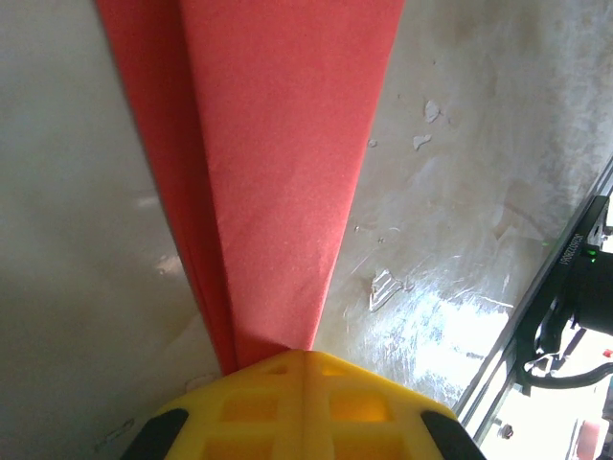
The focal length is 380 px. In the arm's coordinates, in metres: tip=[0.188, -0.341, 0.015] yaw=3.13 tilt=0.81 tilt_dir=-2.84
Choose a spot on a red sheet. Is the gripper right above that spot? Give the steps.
Red sheet: pixel (252, 95)
Where the gripper would land: (296, 366)
Gap right in the image ≈ -0.014 m
Gap up in the image ≈ 0.064 m
Image right, in the arm's axes = (cos(yaw), sin(yaw)) = (cos(3.13), sin(3.13)) = (-1.000, 0.012)
Image up, in the arm's axes = (-sin(yaw), cos(yaw)) = (-0.012, -1.000)
Move = gap right × image right + gap up × image up = -0.014 × (-1.000, 0.012) + 0.064 × (-0.012, -1.000) = (0.013, -0.064) m
Target = tip + move = (0.188, -0.341) + (0.013, -0.064) = (0.201, -0.405) m
Length of the move = √(0.013² + (-0.064)²) = 0.065 m
Lined up (within 0.02 m)? 0.065 ≥ 0.02, so no
